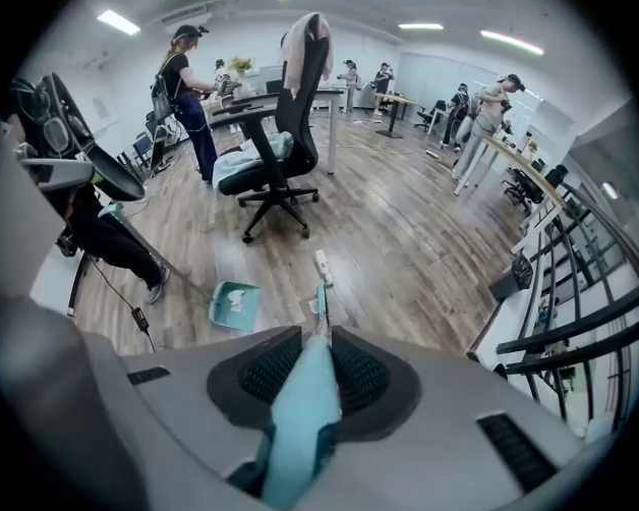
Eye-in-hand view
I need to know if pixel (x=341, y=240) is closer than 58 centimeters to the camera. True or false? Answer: false
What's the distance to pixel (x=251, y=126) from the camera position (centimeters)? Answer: about 42.7 centimeters
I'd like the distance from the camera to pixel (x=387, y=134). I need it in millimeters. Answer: about 2314 millimeters
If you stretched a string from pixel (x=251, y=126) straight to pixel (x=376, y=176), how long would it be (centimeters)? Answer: about 137.5 centimeters
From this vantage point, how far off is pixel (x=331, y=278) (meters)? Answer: about 0.843 meters
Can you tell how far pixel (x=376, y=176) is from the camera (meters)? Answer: about 1.449 meters
